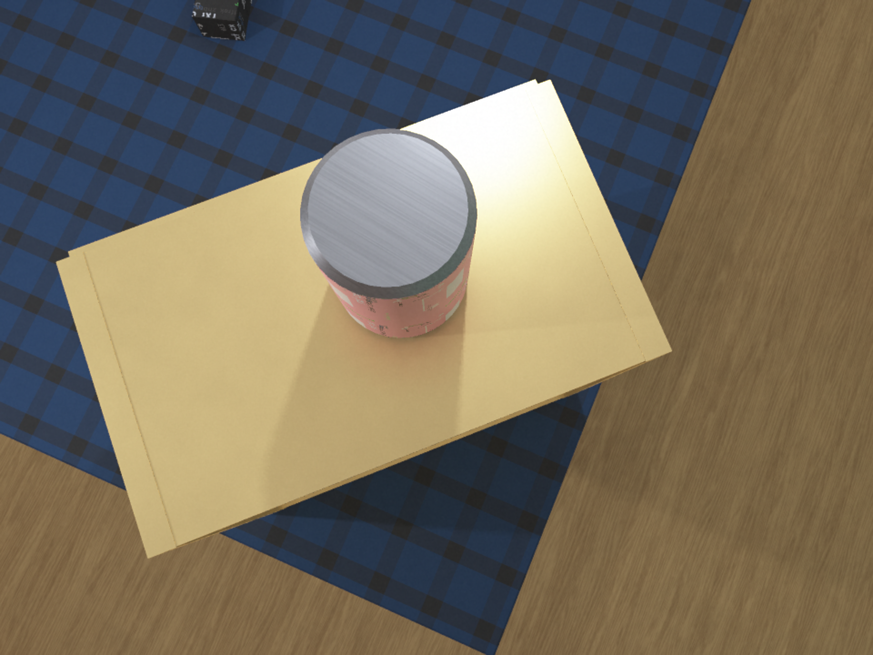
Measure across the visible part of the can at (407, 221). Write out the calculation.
True size: about 7.2 cm
Edges: (324, 277), (470, 181)
Size in pixels = sqrt((470 - 324)^2 + (277 - 181)^2) = 175 px
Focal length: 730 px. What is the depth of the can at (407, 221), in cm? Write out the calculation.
Distance = focal length * true size / size in pixels = 730 * 7.2 / 175 = 30.0 cm
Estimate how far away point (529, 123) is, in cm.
42.2
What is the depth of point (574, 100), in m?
0.721
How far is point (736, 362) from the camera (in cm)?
152.1
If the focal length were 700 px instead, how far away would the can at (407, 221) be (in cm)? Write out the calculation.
Distance = focal length * true size / size in pixels = 700 * 7.2 / 175 = 28.8 cm
